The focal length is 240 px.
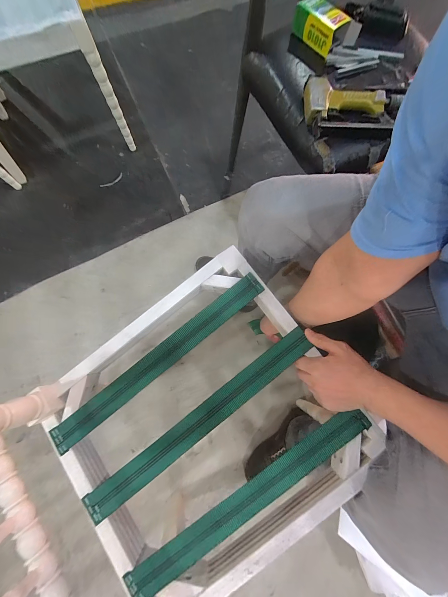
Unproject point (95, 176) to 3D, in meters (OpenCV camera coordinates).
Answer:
(-0.546, -0.524, 1.025)

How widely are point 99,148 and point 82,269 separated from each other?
55.1 cm

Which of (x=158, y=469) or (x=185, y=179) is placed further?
(x=185, y=179)

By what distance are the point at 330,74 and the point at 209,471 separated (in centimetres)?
114.2

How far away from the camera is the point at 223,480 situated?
0.762 metres

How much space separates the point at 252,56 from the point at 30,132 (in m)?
1.082

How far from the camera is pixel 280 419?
809mm

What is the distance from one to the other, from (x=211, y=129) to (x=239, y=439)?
1.392m

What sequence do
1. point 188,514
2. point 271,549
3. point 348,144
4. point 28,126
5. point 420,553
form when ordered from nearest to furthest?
point 420,553 → point 271,549 → point 348,144 → point 188,514 → point 28,126

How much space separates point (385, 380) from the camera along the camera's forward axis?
0.362 m

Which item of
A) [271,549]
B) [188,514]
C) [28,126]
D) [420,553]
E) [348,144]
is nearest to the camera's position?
[420,553]

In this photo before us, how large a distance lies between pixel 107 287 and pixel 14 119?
94.0cm

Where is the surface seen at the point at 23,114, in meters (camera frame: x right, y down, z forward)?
(-0.887, -0.816, 1.061)

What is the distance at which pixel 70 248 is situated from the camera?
3.123ft

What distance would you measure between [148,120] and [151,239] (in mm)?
602

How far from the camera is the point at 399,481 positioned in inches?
13.11

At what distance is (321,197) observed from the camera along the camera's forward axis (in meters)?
0.394

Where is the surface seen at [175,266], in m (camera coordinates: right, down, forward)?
(-0.185, -0.124, 0.918)

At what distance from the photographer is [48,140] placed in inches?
43.35

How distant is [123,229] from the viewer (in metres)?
0.981

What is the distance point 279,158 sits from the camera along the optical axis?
3.626 ft

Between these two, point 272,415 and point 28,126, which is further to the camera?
point 28,126

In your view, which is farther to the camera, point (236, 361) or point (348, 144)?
point (236, 361)
